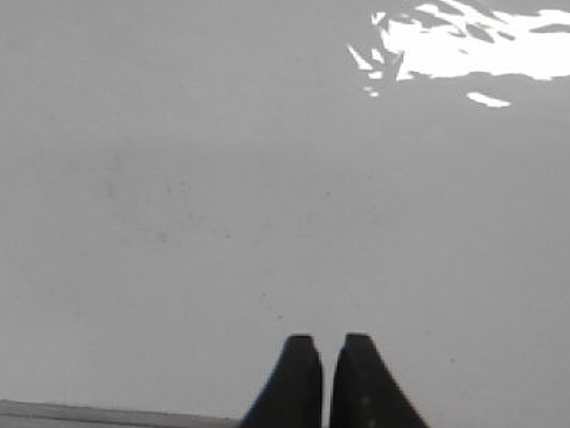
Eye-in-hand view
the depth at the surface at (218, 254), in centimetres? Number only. 16.7
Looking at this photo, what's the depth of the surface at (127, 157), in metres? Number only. 0.175
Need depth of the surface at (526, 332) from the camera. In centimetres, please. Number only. 16.2
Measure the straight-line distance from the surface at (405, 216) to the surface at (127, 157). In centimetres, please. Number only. 6.9
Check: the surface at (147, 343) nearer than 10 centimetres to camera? No
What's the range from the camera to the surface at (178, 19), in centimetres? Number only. 18.1
